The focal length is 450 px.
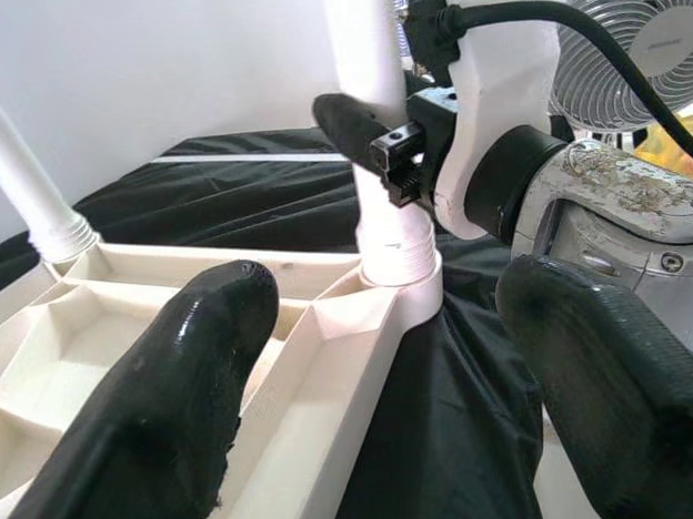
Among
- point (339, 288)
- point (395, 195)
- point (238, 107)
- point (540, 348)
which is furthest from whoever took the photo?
point (238, 107)

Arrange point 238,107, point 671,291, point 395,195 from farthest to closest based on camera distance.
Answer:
point 238,107 > point 395,195 > point 671,291

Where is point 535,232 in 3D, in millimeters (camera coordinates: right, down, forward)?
(67, -10, 158)

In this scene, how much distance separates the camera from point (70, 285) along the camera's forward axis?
1.120 feet

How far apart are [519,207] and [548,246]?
1.7cm

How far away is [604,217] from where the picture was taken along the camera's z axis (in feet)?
0.446

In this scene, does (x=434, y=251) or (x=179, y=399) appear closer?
(x=179, y=399)

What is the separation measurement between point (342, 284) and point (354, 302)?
0.034 m

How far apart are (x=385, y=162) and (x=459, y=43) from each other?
0.176ft

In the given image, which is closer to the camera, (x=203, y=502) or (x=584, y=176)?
(x=203, y=502)

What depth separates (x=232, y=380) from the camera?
2.90 inches

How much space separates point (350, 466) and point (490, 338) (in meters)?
0.109

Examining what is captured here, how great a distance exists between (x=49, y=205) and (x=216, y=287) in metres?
0.334

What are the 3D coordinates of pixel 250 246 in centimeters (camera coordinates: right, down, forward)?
(-8.6, -1.1, 40.6)

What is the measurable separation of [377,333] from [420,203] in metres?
0.080

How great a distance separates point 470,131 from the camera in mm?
169

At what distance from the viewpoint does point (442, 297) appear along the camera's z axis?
0.306 m

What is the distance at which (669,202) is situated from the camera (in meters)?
0.125

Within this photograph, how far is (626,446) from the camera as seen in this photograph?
62mm

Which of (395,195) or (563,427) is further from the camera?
(395,195)

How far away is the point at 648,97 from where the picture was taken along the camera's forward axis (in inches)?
6.43

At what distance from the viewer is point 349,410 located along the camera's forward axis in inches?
8.90

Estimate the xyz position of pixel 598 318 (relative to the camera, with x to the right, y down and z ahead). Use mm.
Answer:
(39, 9, 69)
